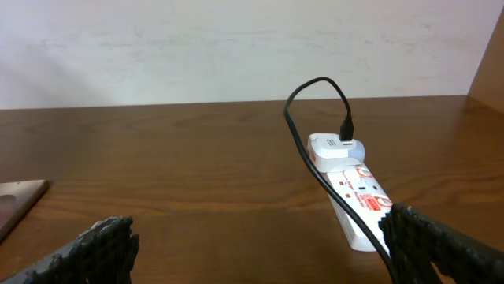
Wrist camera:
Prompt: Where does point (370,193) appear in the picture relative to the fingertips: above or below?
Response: above

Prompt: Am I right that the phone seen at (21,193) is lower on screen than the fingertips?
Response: no

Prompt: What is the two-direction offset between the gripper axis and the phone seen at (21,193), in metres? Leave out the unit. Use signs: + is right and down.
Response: [-0.311, 0.137]

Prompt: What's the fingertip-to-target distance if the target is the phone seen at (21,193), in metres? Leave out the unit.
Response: 0.399

